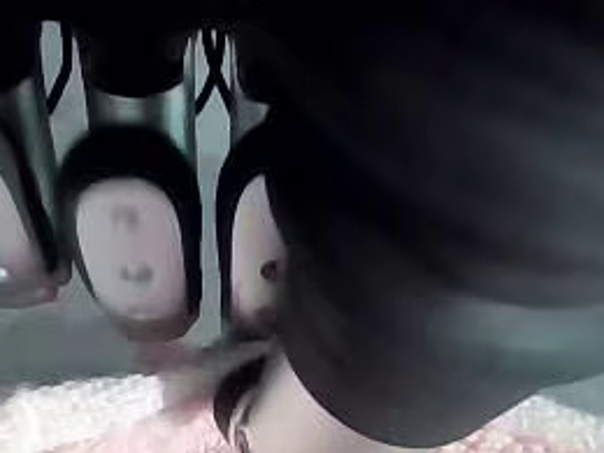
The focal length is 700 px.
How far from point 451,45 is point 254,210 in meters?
0.041

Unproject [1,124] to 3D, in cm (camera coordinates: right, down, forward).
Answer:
(-3.8, -1.2, 9.2)

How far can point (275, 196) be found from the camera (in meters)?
0.078

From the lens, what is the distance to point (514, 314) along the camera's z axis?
6.8 cm

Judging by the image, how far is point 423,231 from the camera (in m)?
0.063

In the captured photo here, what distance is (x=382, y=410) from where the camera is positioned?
0.081 meters

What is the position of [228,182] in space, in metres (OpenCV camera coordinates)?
(-0.009, -0.005, 0.091)

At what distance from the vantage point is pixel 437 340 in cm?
7.0

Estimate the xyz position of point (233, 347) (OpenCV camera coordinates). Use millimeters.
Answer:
(-11, 18, 106)

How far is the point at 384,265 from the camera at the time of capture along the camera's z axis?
0.068 m

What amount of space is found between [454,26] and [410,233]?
0.018m

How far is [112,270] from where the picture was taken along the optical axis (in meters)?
0.099

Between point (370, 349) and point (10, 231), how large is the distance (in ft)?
0.178

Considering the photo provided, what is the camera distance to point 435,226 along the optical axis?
6.1 centimetres

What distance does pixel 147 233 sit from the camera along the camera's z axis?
9.6 cm
